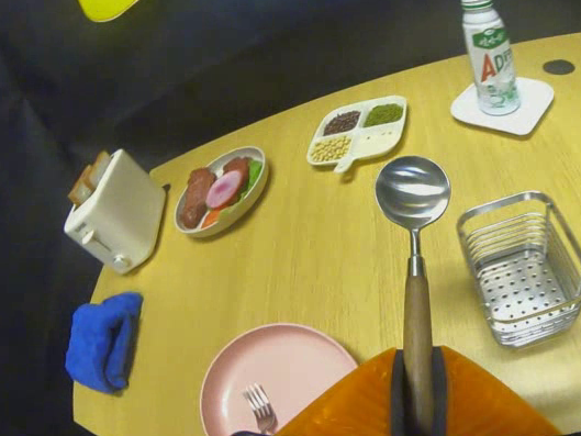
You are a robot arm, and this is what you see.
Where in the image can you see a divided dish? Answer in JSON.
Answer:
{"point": [358, 129]}
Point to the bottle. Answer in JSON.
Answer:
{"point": [490, 55]}
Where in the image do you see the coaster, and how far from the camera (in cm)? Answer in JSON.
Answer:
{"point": [526, 111], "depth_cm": 38.1}
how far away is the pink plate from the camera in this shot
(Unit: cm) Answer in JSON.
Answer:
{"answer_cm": 32.6}
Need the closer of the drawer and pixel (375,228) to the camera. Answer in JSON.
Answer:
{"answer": null}
